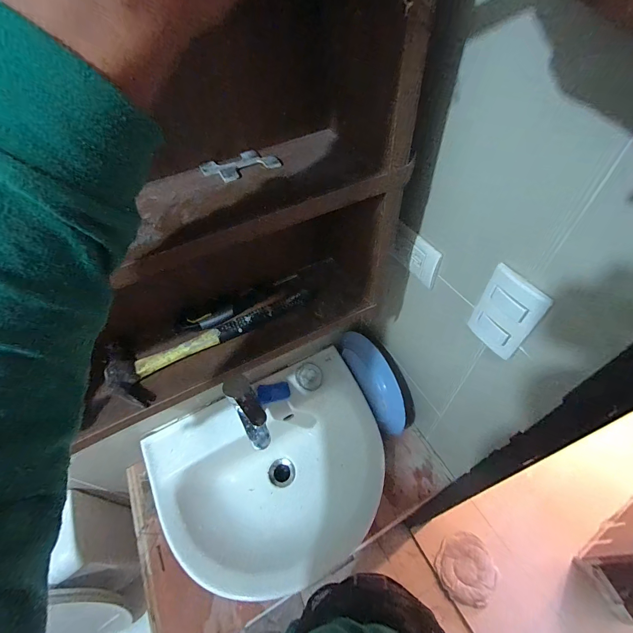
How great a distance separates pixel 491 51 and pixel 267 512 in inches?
31.50

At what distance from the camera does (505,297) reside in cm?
36.5

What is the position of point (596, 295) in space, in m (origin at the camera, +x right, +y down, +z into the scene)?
(0.250, -0.019, 0.287)

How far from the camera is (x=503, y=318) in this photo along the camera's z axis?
0.380m

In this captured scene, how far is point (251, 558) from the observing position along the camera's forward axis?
59.4 cm

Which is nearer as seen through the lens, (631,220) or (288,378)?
(631,220)

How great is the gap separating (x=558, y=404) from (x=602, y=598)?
1118 mm

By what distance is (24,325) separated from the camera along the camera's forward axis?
13.9 cm

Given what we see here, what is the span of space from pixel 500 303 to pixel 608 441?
1.544 m

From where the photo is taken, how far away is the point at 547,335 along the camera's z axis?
0.342m

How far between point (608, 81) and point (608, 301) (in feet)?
0.551

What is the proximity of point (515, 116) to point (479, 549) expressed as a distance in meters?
1.308

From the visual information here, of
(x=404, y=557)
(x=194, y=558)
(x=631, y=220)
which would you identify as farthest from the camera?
(x=404, y=557)

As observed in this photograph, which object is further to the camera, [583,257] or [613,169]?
[583,257]

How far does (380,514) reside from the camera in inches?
26.03

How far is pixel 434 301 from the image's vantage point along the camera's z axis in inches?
19.83

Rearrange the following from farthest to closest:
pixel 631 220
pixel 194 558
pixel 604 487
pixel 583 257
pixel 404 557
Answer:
1. pixel 604 487
2. pixel 404 557
3. pixel 194 558
4. pixel 583 257
5. pixel 631 220

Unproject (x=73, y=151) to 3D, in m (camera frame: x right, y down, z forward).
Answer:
(-0.099, -0.067, 0.131)

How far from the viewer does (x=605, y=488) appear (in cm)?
128.0

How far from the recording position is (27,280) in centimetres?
13.6

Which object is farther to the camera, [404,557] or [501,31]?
[404,557]

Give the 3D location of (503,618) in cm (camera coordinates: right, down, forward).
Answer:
(59.1, 95.2, 101.6)

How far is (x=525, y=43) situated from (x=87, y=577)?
104.1 centimetres
